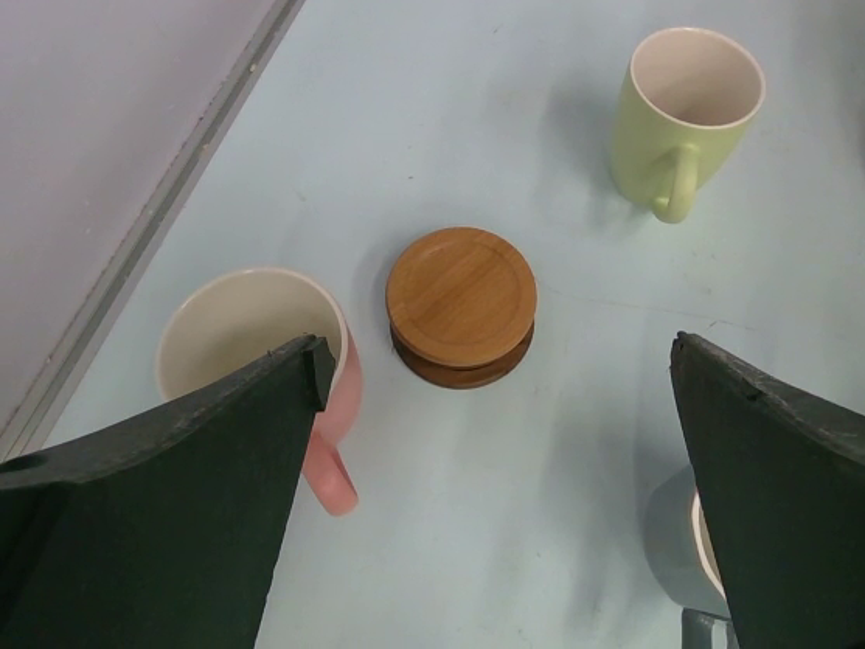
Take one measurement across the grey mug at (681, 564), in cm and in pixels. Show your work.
Real size ≈ 6.1 cm
Endpoints: (661, 484), (693, 608)
Apparent size = √((693 − 661)² + (608 − 484)²) = 128 px
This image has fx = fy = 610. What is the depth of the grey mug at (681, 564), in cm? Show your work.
Depth = focal length × real size / apparent size = 610 × 6.1 / 128 = 29.1 cm
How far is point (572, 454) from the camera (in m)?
0.352
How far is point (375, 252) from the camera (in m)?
0.405
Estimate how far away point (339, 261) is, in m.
0.400
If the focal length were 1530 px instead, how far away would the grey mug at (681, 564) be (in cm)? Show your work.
Depth = focal length × real size / apparent size = 1530 × 6.1 / 128 = 72.9 cm
